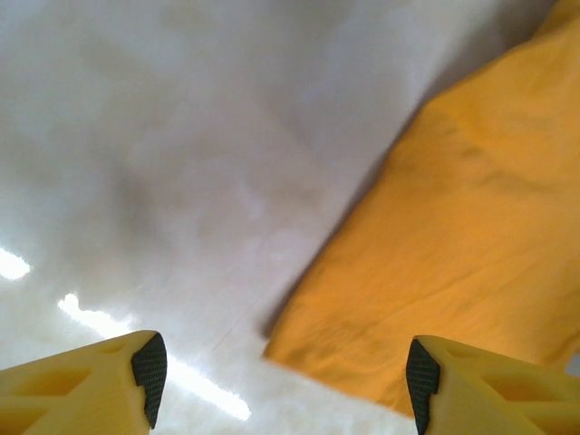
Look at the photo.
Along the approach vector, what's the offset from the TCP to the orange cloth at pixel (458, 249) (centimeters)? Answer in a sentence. To be level with the orange cloth at pixel (458, 249), the gripper must still advance 7.5 cm.
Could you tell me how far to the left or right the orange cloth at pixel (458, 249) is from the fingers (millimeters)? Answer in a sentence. The left/right gap between the gripper fingers and the orange cloth at pixel (458, 249) measures 80 mm to the right.
